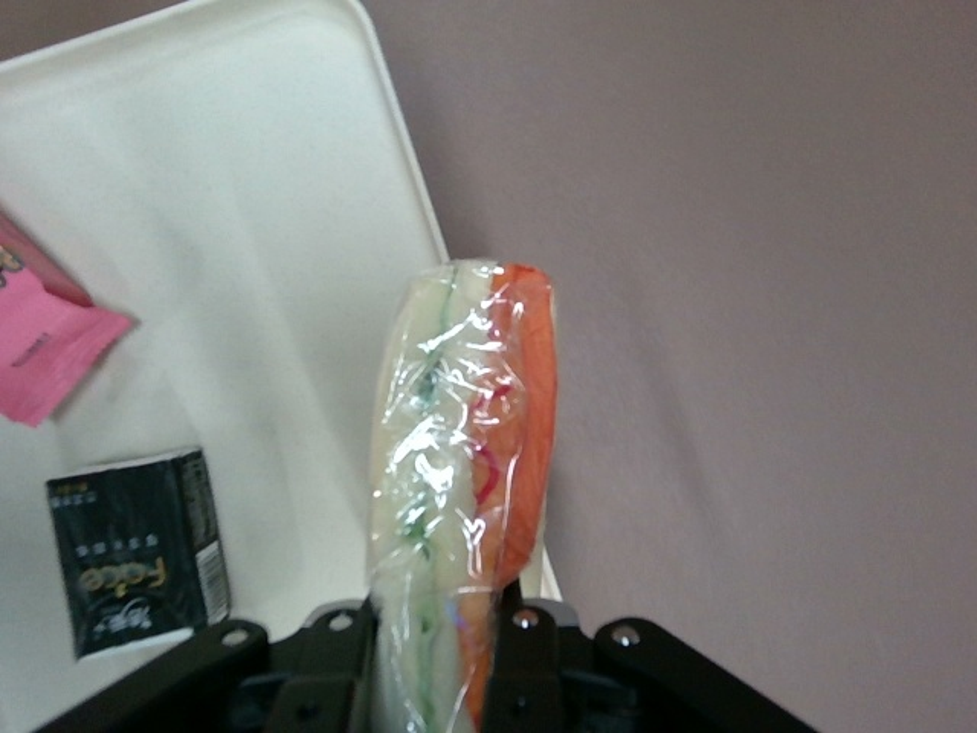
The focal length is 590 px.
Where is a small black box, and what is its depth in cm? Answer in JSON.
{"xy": [136, 553], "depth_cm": 22.5}
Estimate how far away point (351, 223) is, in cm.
25.2
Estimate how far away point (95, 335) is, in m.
0.231
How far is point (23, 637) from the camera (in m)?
0.254
